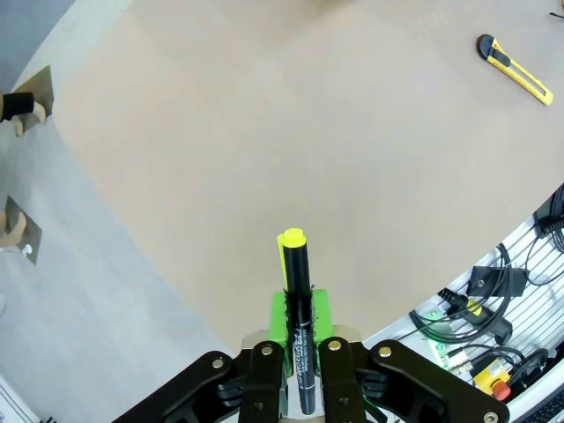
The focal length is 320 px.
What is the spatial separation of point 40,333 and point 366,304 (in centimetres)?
232.4

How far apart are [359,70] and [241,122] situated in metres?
0.158

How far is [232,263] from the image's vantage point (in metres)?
0.428

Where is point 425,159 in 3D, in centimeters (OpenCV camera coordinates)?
(18.1, -6.9, 36.8)

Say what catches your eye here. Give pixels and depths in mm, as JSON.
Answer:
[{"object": "yellow-tipped pen", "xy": [297, 316], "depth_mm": 133}]

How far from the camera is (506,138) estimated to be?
34.7 cm

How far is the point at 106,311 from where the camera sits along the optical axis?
5.012 ft

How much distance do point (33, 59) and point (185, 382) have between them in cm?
201.0

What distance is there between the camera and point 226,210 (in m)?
0.411

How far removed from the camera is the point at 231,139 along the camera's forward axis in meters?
0.388

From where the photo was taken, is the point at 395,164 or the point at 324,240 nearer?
the point at 395,164

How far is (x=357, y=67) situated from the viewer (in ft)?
1.151

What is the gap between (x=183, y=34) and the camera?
1.180 feet

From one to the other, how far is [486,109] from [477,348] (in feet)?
1.619

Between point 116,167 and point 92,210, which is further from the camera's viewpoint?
point 92,210

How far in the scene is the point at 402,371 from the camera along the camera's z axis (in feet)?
0.297

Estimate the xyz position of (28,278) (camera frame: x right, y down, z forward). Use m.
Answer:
(-1.625, 0.414, 1.571)

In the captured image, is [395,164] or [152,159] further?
[152,159]
